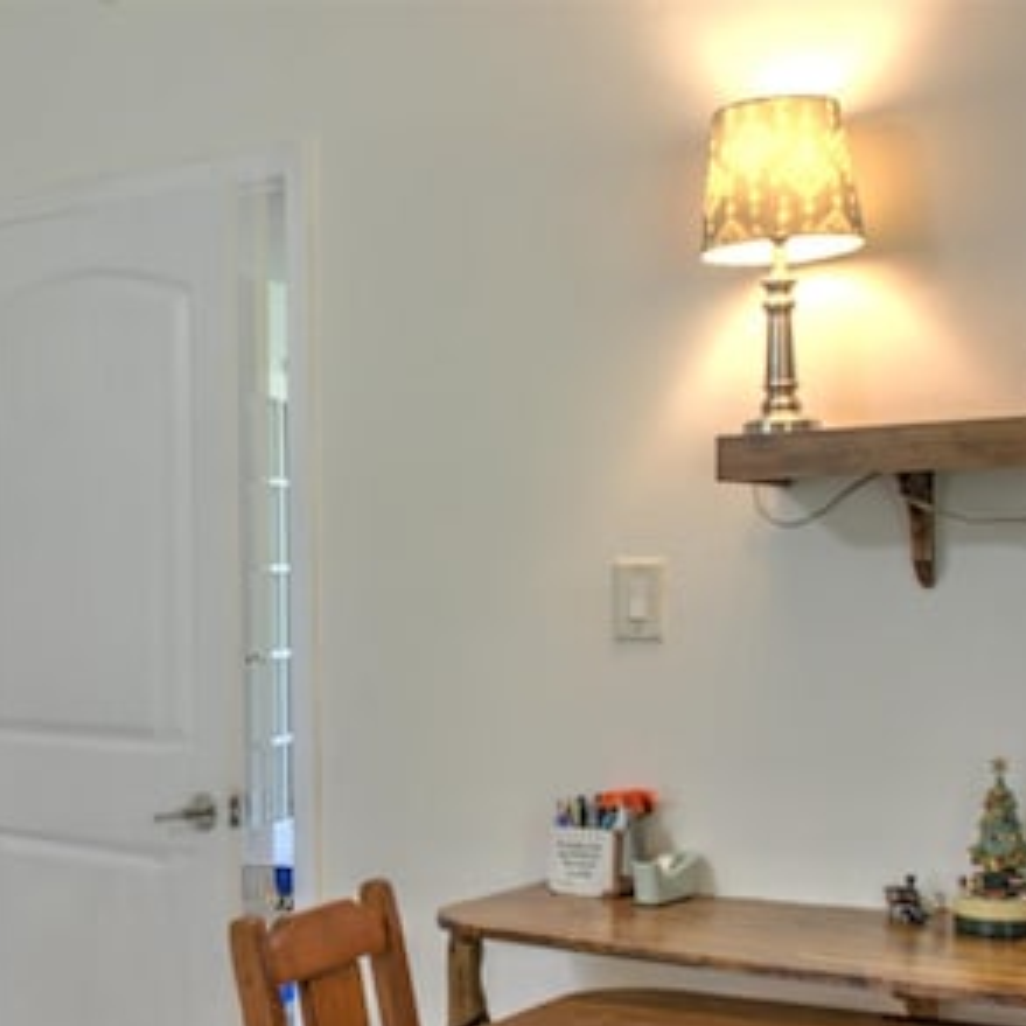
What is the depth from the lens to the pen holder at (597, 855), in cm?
265.2
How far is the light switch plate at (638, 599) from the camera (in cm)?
271.5
